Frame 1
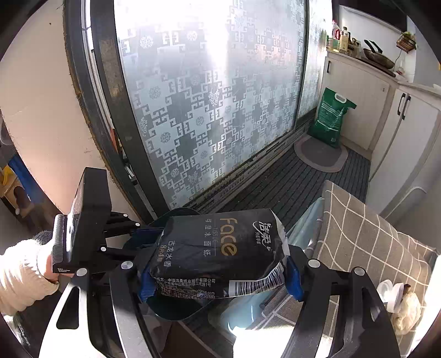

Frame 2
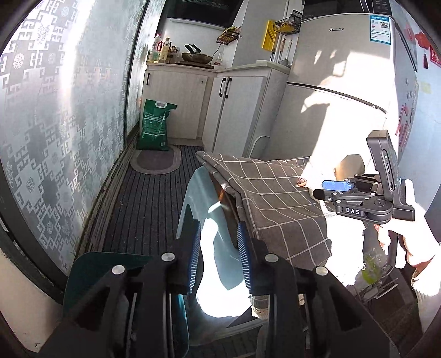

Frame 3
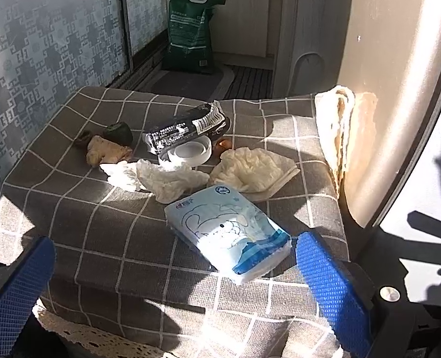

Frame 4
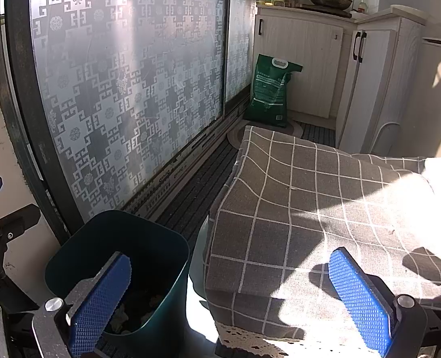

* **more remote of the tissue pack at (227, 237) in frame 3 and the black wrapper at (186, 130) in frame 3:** The black wrapper
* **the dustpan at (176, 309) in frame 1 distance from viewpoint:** 247mm
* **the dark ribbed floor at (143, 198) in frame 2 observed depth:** 826mm
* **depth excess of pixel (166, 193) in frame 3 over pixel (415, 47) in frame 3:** 95mm
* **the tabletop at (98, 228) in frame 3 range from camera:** 199mm
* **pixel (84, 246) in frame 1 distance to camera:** 103mm
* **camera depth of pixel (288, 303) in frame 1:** 108mm
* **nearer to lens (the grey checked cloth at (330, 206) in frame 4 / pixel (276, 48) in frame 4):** The grey checked cloth at (330, 206) in frame 4
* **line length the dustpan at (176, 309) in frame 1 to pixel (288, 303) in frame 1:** 236mm
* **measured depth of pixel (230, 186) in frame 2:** 213mm
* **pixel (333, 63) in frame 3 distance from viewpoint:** 356mm
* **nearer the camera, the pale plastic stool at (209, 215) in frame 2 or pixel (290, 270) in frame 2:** Pixel (290, 270) in frame 2
